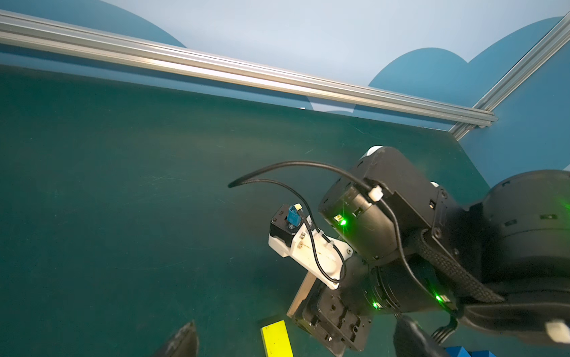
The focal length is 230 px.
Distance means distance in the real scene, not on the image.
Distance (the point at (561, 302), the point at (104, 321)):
0.369 metres
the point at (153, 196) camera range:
0.342 metres
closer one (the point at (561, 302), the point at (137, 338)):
the point at (561, 302)
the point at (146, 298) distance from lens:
0.267 metres
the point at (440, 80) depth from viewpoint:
0.601 metres
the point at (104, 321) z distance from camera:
0.245 metres
